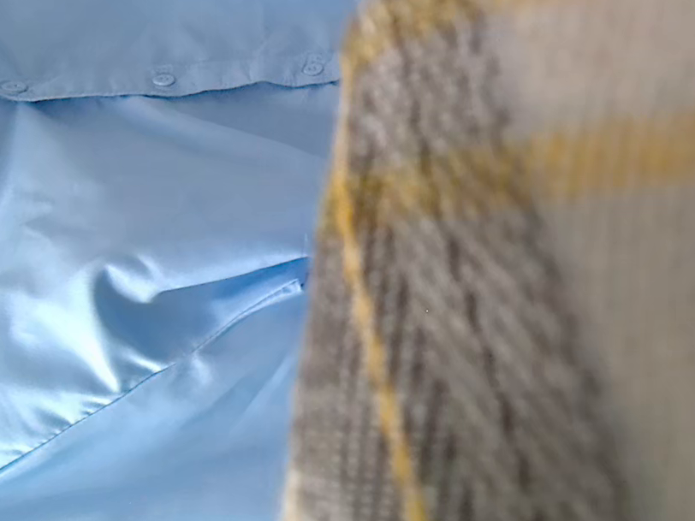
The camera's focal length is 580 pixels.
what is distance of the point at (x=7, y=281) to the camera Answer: 30.7 cm from the camera.
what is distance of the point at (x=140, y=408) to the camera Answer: 30.3 cm from the camera.
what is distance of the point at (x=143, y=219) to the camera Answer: 30.0 cm from the camera.
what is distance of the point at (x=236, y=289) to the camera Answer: 30.3 cm from the camera.
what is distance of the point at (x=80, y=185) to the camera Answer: 32.1 cm from the camera.
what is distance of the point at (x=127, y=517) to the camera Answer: 31.1 cm from the camera.
